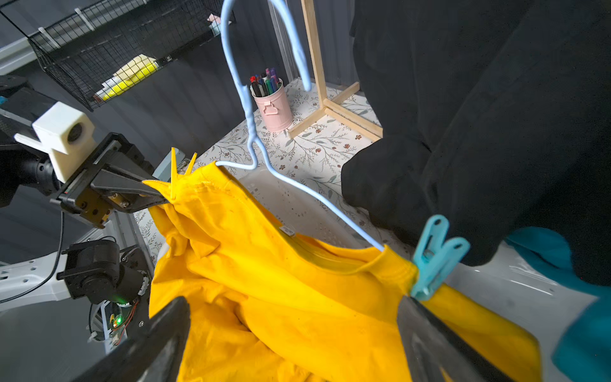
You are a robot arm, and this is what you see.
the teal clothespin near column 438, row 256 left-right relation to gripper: right
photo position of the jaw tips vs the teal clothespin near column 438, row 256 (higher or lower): lower
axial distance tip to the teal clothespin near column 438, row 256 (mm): 33
